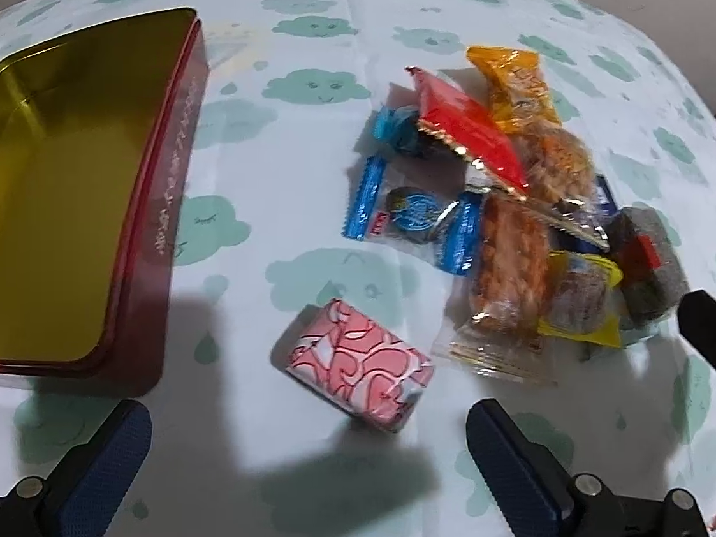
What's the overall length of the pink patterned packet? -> The estimated length of the pink patterned packet is 5.0 centimeters.
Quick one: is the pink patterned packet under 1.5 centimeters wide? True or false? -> false
